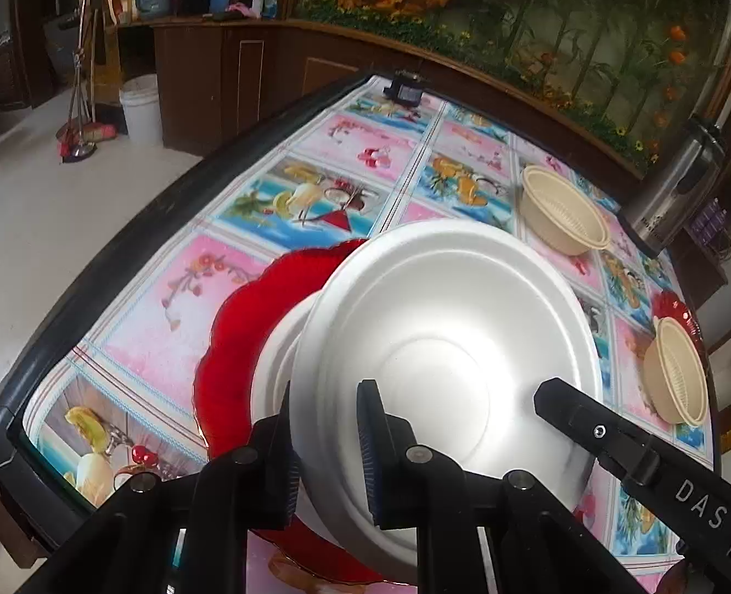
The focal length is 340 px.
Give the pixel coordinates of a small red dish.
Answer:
(674,308)

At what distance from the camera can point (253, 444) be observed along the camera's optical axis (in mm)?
82

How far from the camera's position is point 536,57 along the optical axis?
94.7 cm

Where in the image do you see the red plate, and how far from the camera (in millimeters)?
(248, 338), 165 millimeters

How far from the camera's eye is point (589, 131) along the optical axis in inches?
41.14

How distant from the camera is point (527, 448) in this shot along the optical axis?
131 millimetres

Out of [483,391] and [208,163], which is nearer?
[483,391]

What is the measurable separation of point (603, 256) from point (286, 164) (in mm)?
457

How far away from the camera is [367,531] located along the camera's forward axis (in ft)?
0.275

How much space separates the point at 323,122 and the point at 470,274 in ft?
1.215

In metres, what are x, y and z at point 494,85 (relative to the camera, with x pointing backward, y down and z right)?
(-1.023, -0.785, 0.505)

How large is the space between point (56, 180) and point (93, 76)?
2.262ft

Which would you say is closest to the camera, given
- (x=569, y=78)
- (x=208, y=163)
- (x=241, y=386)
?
(x=241, y=386)

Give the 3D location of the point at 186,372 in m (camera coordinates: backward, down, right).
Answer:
(-0.186, 0.047, -0.111)

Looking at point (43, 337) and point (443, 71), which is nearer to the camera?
point (43, 337)

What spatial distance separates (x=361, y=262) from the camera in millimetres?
112

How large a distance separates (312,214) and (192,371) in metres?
0.175

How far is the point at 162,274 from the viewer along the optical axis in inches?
8.75

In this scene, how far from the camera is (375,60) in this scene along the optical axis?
109.0 centimetres
